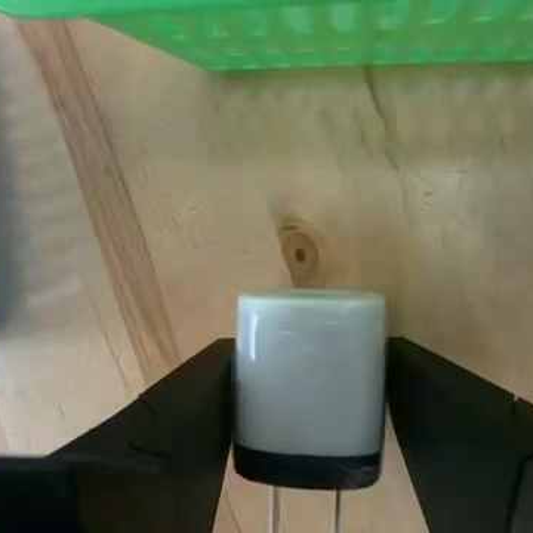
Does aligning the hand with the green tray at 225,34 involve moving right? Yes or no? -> No.
